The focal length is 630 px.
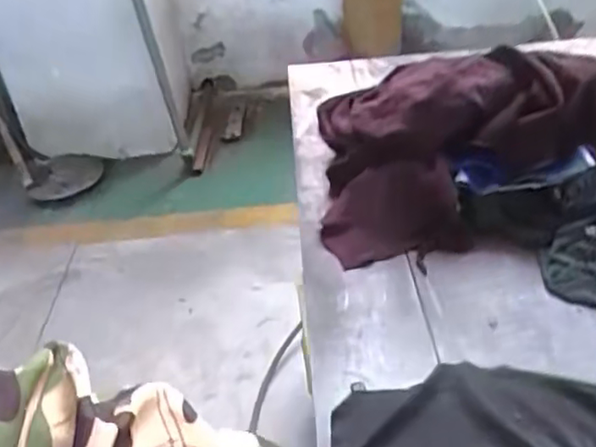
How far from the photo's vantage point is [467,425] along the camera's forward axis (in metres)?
0.457

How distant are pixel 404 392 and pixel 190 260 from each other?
1.237m

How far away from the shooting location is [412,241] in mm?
631

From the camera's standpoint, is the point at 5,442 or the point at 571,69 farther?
the point at 571,69

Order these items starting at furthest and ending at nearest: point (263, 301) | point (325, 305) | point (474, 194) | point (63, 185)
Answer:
point (63, 185)
point (263, 301)
point (474, 194)
point (325, 305)

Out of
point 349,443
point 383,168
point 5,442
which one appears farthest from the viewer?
point 383,168

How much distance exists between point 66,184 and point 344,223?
140.4 centimetres

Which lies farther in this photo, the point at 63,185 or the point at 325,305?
the point at 63,185

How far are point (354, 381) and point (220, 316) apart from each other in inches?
46.12

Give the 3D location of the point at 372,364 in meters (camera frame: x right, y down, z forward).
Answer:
(0.060, 0.115, 0.515)

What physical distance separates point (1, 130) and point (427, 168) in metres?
1.574

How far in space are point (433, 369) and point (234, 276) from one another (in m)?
1.161

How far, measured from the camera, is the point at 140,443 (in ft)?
0.821

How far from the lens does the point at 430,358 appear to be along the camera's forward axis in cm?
51.5

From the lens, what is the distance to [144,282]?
1721 mm

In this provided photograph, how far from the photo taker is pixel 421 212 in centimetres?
63.3

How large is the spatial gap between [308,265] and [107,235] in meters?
1.266

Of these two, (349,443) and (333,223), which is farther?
(333,223)

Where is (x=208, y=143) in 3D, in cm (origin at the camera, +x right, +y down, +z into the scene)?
(-33.4, -29.9, 236.8)

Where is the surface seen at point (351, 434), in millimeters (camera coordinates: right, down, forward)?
(39, 153, 456)

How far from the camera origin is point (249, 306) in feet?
5.272

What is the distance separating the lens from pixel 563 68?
2.263ft

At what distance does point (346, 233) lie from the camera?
2.140 feet
